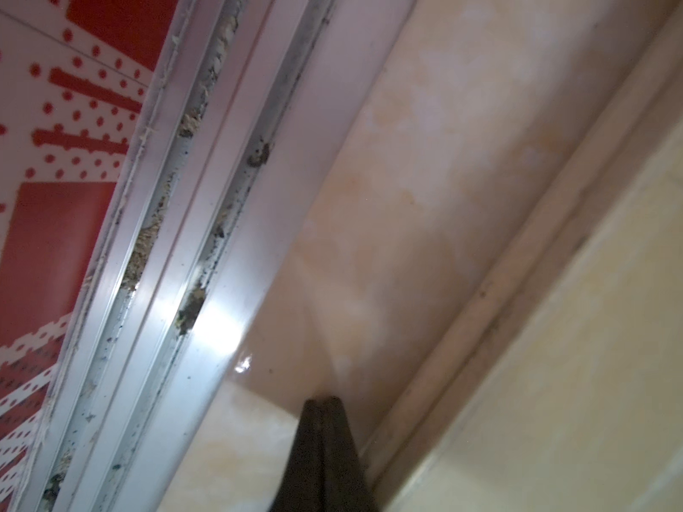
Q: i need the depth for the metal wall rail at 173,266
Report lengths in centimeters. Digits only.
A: 10.2
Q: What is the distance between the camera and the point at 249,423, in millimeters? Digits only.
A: 98
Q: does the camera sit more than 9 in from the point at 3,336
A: No
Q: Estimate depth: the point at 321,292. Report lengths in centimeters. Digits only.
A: 8.7
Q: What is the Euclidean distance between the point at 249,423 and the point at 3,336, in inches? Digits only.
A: 4.1
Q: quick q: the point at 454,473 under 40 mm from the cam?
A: No
